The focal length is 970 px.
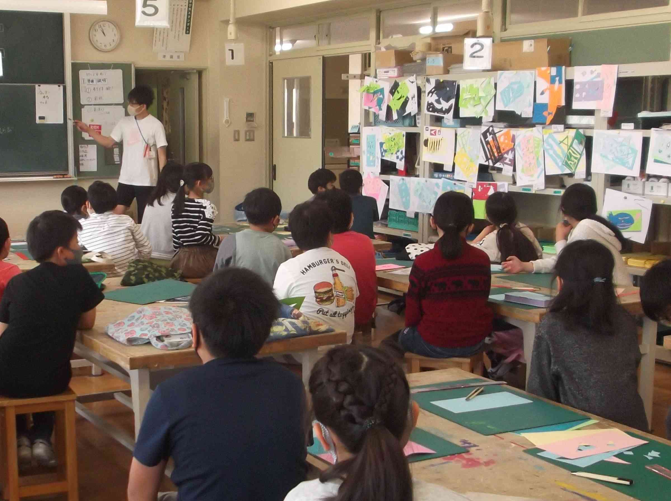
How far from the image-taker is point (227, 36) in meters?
8.97

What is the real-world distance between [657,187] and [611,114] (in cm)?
50

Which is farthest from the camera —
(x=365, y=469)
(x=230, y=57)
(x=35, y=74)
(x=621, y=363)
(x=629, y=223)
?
(x=35, y=74)

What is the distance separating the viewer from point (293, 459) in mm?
2056

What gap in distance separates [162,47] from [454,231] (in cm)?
558

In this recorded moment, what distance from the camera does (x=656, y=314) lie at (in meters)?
3.19

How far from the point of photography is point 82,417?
456cm

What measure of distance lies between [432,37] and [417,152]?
0.83 meters

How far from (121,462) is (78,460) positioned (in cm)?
20

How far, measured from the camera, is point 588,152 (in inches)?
229

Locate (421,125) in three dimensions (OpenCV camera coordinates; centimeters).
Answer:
(60, -88, 698)

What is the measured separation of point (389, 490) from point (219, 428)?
739mm

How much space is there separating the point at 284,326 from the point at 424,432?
43.4 inches

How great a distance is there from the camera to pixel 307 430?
2.15 meters

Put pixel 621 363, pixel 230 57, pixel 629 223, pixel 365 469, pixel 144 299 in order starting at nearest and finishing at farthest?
pixel 365 469, pixel 621 363, pixel 144 299, pixel 629 223, pixel 230 57

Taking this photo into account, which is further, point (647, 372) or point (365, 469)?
point (647, 372)

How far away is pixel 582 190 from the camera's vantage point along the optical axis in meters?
4.68

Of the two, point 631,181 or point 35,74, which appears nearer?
point 631,181

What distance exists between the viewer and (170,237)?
584 centimetres

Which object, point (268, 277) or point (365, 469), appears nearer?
point (365, 469)

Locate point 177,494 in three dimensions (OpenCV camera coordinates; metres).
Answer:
(-0.35, 0.55, 2.13)

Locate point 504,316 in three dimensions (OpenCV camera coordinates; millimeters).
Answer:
(727, 287, 4243)

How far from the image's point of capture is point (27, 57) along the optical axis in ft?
27.2
